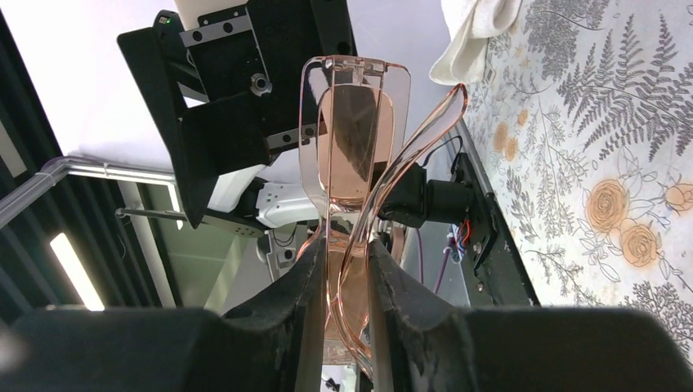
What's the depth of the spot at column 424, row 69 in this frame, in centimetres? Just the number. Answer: 70.2
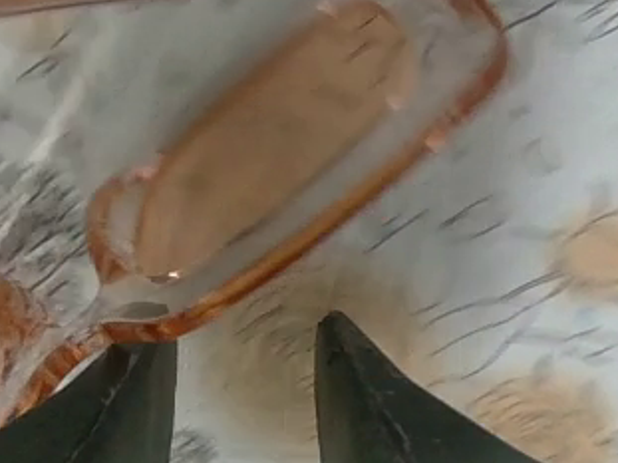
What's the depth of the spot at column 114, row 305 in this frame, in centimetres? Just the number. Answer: 15.4
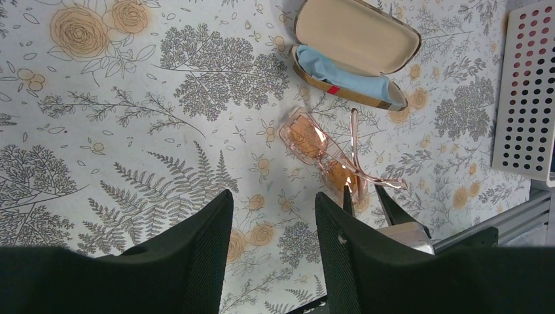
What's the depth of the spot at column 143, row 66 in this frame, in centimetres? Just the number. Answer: 24.7
